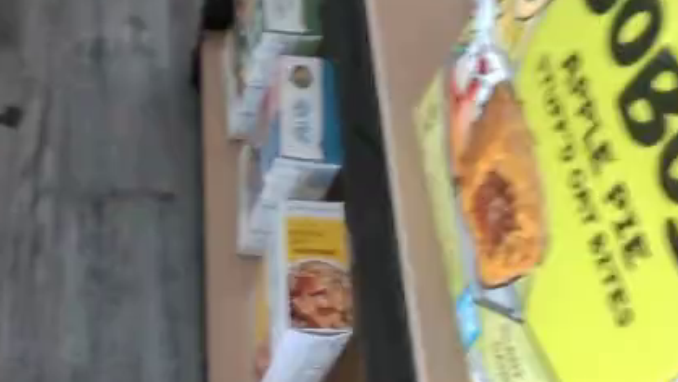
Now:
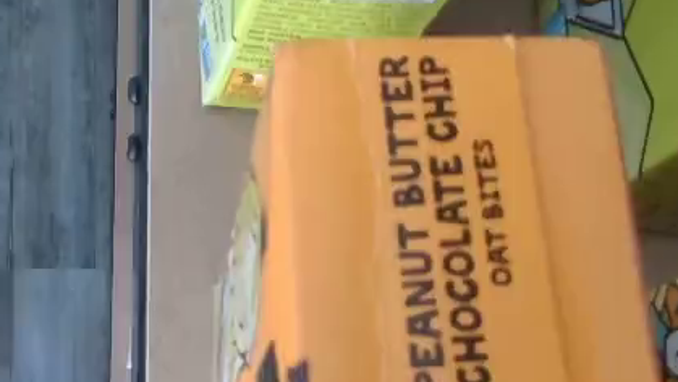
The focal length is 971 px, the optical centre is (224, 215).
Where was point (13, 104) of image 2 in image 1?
[104, 377]
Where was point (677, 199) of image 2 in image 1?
out of view
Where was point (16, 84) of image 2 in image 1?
[107, 357]
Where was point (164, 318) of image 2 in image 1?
out of view
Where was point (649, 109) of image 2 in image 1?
out of view
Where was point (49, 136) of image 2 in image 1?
out of view
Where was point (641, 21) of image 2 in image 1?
out of view
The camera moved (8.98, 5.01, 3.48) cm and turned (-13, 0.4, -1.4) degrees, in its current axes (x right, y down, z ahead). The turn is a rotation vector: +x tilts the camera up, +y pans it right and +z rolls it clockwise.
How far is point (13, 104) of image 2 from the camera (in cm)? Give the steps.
Match in image 1: (104, 377)
Lens distortion: small
Without the rotation = (104, 377) rotated by (13, -0.4, 1.4) degrees = (97, 152)
Parallax in x = 97 - 13 = 84 px
Pixels from centre = 97 - 224 = -127 px
Depth = (focal length * move right - pixels from centre * move ahead) / parallax = (971 * 8.98 - (-127) * 3.48) / 84 = (8719.58 - (-441.96)) / 84 = 9161.54 / 84 = 109.1 cm
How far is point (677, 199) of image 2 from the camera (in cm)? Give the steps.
Match in image 1: out of view, so can't triangulate
Estimated depth: about 27.7 cm
